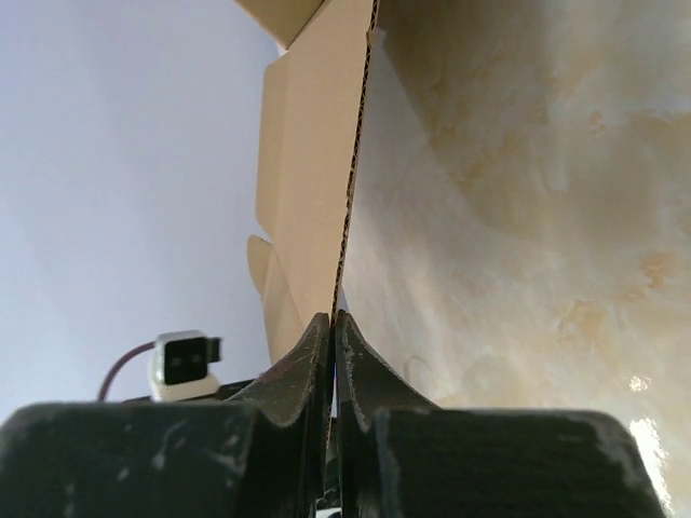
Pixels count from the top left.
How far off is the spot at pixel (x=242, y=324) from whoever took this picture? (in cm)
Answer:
Close to 76.2 cm.
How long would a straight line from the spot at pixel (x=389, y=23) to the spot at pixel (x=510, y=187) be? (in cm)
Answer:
Looks like 15.4 cm.
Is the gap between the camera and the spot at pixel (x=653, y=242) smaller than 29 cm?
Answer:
Yes
